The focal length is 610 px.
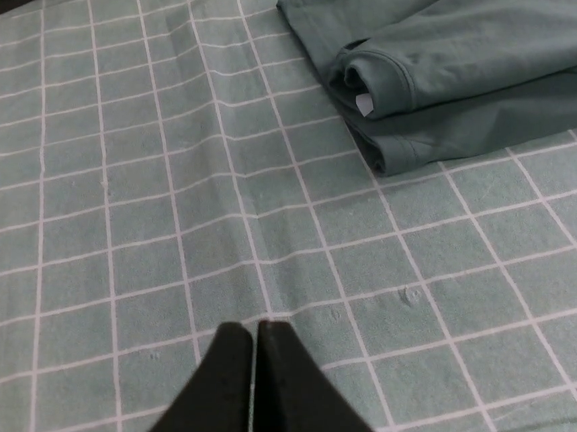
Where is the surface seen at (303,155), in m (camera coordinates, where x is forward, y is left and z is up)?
(0.445, -0.011, 0.044)

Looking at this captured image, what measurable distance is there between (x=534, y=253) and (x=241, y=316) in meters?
0.182

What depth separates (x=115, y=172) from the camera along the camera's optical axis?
1.464 ft

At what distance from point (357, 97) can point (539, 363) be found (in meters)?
0.211

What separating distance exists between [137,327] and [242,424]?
0.980 ft

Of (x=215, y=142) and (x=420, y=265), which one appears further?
(x=215, y=142)

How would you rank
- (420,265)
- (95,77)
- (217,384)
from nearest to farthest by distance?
1. (217,384)
2. (420,265)
3. (95,77)

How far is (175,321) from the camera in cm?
36.5

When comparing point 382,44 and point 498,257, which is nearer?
point 498,257

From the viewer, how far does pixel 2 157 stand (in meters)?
0.464

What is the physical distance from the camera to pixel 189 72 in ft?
1.677

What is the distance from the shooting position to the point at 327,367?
0.342 m

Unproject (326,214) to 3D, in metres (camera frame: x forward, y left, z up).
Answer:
(0.410, -0.026, 0.001)

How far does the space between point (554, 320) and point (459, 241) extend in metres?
0.070

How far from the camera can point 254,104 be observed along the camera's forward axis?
482 millimetres

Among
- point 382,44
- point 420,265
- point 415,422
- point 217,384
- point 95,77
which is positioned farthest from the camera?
point 95,77

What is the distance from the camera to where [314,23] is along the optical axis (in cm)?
53.4

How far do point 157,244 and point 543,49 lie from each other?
0.289 meters

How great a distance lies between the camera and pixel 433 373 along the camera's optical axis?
33.8 centimetres

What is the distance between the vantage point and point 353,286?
1.227 ft

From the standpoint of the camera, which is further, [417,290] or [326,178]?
[326,178]

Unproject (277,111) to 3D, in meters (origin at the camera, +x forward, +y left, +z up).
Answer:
(0.476, 0.009, 0.083)

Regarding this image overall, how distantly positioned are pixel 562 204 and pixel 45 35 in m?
0.468
